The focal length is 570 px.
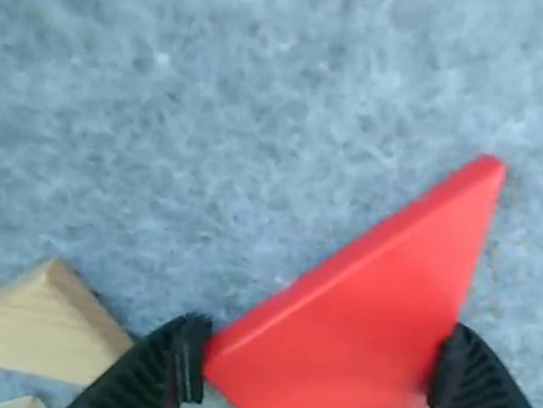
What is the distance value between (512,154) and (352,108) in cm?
3.0

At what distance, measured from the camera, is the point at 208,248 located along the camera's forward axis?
10.9cm

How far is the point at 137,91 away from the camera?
0.319ft

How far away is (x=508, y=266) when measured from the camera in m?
0.109

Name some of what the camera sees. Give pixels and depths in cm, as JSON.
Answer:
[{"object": "plain wooden triangle", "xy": [30, 325], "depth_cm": 10.5}, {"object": "carpeted counter", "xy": [245, 73], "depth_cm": 9.6}, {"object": "red triangle", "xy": [363, 325], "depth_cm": 10.5}]

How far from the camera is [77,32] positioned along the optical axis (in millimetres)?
94

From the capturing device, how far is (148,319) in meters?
0.115

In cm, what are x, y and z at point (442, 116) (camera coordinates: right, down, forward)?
(3.0, -1.5, 9.8)

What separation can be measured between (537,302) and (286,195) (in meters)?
0.055

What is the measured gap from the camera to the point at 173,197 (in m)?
0.104

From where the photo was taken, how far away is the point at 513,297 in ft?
0.367

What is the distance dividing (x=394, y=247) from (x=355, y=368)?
0.089 ft

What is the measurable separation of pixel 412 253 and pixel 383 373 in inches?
1.06

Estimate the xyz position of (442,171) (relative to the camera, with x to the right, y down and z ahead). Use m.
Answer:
(0.031, -0.006, 0.102)

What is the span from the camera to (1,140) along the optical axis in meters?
0.101
